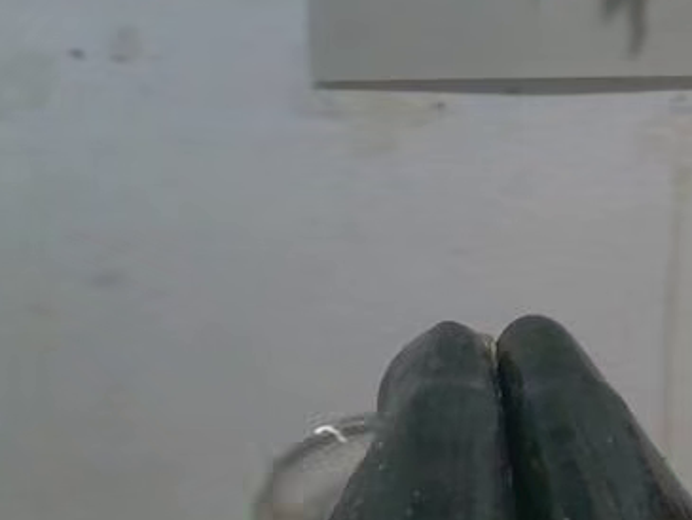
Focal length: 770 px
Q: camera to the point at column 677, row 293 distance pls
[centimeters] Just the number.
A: 55.9
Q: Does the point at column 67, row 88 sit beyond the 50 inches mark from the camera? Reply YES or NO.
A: NO.
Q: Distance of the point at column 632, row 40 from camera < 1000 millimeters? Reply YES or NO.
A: YES.
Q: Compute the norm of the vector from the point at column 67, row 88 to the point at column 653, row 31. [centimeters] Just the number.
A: 43.1
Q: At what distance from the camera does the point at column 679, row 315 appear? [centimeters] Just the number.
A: 56.4
